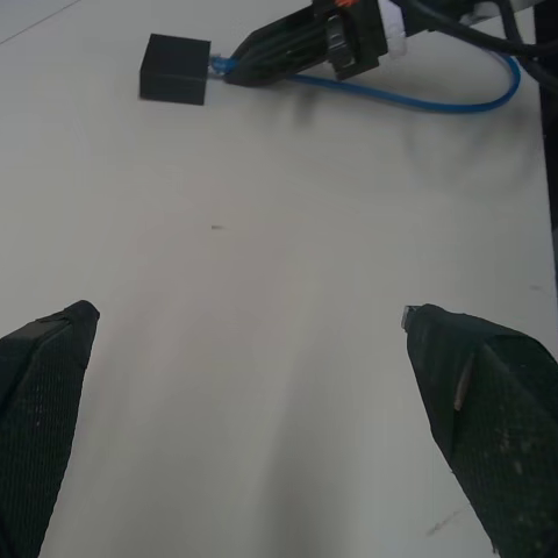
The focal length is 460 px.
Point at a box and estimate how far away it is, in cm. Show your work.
Location: (177, 84)
Edges: (141, 65), (207, 74)
Size in pixels = √((207 − 141)² + (74 − 65)²) = 67 px
Actual size ≈ 4.3 cm
Depth = focal length × actual size ÷ size in pixels = 460 × 4.3 ÷ 67 = 29.5 cm
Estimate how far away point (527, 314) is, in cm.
20.5
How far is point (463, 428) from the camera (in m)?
0.08
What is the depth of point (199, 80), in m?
0.29
